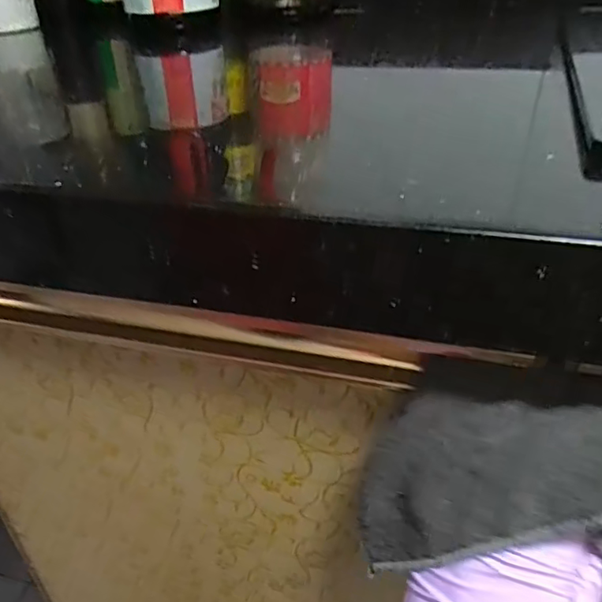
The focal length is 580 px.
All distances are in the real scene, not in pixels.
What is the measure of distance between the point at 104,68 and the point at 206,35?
0.186 m

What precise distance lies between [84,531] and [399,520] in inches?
12.71

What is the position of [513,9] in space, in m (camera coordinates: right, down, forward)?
(0.228, -0.305, 0.701)

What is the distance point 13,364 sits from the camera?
15.15 inches

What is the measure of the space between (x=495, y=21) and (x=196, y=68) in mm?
336

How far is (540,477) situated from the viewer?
24.6cm

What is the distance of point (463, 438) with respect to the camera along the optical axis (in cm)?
26.4

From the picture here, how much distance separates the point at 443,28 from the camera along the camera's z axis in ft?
2.371

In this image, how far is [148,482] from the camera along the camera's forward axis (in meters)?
0.405

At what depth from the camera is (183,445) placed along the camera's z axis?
0.373 m

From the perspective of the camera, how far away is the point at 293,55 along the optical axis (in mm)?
706

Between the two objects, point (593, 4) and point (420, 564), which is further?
point (593, 4)

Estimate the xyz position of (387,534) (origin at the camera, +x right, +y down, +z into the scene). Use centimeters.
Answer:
(4.6, 12.8, 29.7)

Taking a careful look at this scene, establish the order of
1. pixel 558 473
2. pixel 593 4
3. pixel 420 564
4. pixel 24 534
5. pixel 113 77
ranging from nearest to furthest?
pixel 558 473, pixel 420 564, pixel 24 534, pixel 593 4, pixel 113 77

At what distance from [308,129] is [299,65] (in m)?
0.070

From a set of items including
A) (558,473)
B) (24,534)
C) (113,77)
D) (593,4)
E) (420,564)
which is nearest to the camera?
(558,473)

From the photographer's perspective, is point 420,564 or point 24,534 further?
point 24,534

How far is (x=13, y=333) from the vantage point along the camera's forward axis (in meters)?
0.364

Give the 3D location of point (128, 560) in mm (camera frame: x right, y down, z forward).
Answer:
(-157, 237, 484)

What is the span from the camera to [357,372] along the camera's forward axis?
30.4 cm

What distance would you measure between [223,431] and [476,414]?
0.161 meters

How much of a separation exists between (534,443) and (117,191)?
78.7 centimetres

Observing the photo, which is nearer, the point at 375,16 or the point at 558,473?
the point at 558,473
